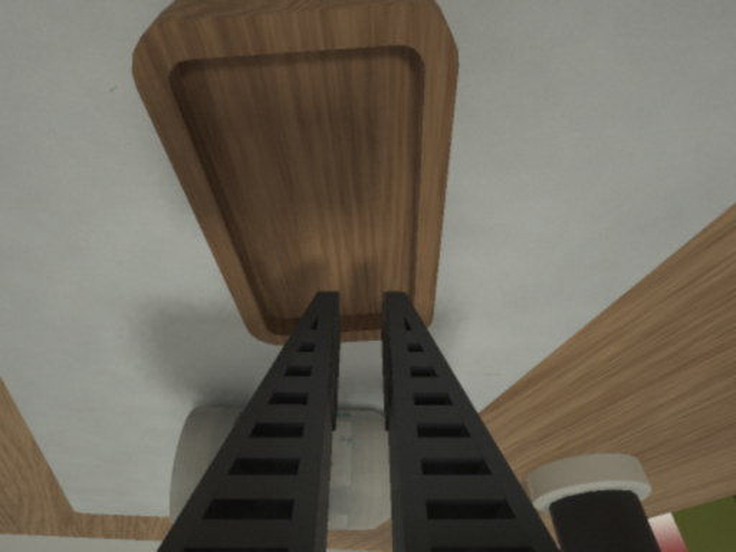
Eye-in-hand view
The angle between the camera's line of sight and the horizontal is 42 deg.
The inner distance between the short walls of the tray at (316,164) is 10 centimetres.
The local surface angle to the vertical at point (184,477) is 28 deg.
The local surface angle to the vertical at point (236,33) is 90 deg.
